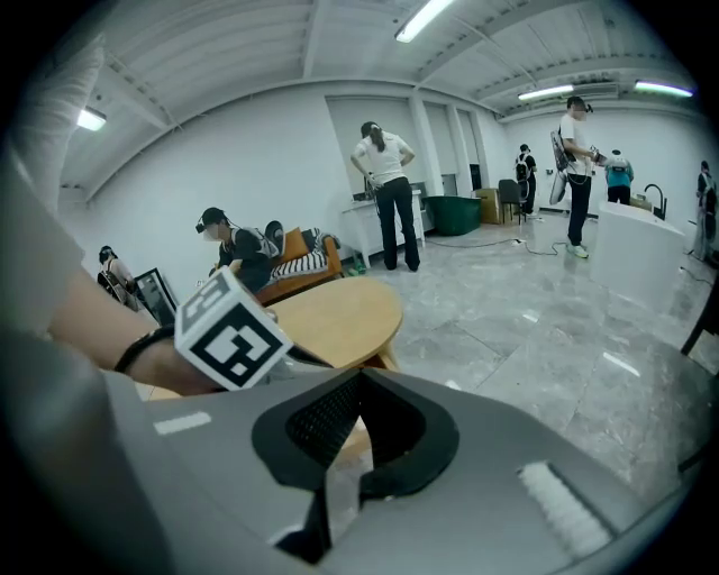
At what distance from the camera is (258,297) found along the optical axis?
5.080ft

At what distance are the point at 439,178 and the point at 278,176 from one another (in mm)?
2607

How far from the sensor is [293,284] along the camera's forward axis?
5.362ft

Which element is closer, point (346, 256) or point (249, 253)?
point (249, 253)

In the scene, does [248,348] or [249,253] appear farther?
[249,253]

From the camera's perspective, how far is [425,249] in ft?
7.125

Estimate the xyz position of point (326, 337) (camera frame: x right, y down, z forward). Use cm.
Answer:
(-9.4, 13.5, 42.6)

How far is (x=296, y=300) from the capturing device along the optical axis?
2.245ft

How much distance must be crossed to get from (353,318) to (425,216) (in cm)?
270.6

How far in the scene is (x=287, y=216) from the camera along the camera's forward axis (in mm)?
1984

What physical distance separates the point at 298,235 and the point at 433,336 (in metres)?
1.807

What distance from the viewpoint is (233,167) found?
1527 millimetres

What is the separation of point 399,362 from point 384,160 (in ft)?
5.252

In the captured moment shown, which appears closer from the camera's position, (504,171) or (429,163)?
(429,163)

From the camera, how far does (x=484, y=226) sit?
254.1cm

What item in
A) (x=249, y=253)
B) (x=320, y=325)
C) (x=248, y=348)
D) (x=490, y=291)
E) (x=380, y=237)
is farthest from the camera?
(x=380, y=237)

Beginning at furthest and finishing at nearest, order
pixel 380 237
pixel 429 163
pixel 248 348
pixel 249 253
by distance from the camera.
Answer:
pixel 429 163, pixel 380 237, pixel 249 253, pixel 248 348

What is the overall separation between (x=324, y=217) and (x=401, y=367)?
204.0 centimetres

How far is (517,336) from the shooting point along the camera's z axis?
0.678 metres

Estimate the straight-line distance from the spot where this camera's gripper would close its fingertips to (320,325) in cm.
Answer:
39.8

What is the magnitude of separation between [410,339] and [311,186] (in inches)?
83.24

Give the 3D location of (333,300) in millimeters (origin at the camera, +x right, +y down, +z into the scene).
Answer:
(-105, 54, 602)

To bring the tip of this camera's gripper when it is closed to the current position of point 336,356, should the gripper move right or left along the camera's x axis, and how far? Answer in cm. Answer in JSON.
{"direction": "left", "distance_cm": 5.1}

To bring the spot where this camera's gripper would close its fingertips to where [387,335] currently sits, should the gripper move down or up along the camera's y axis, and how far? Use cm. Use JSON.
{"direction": "down", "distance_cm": 6.1}

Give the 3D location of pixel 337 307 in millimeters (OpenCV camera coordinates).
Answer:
(-81, 71, 548)

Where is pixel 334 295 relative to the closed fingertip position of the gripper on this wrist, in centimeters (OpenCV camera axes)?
(-9.9, -1.4, 52.3)

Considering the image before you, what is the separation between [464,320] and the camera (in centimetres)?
90.7
